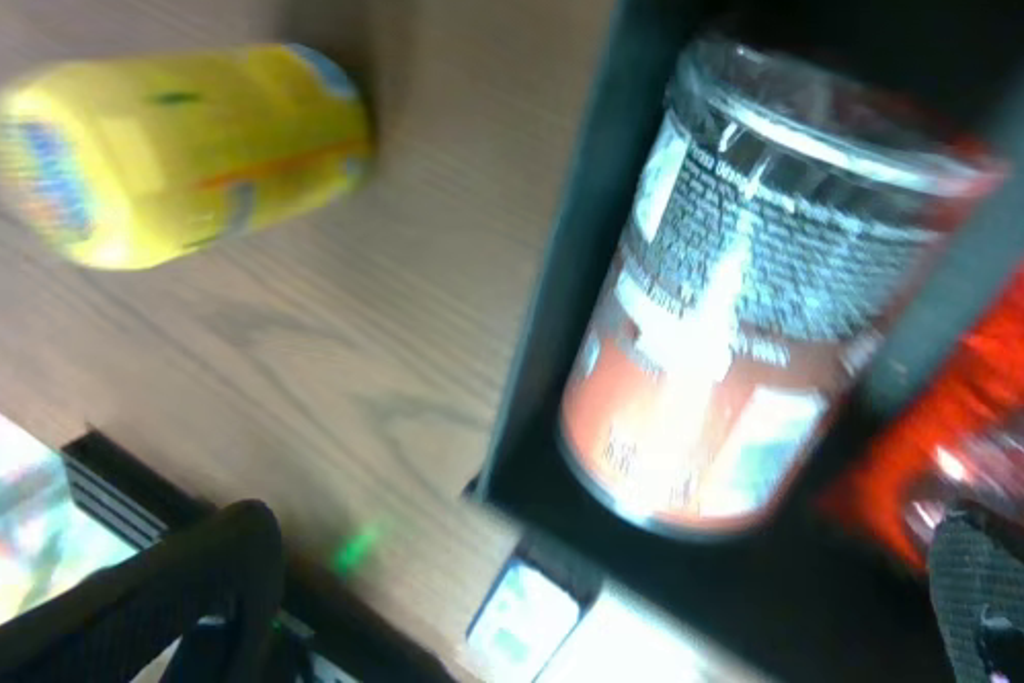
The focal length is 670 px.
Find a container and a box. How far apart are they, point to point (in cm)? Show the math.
Container: pixel (165, 150), depth ≈ 17.2 cm
Box: pixel (967, 25), depth ≈ 15.0 cm
Offset across the image ≈ 19.8 cm
Depth offset = 17.2 - 15.0 = 2.2 cm
Straight-line distance = sqrt(offset across the image^2 + depth offset^2) = sqrt(19.8^2 + 2.2^2) = 19.9 cm
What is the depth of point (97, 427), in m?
0.451
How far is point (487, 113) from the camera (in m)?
0.218
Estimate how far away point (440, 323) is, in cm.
26.7
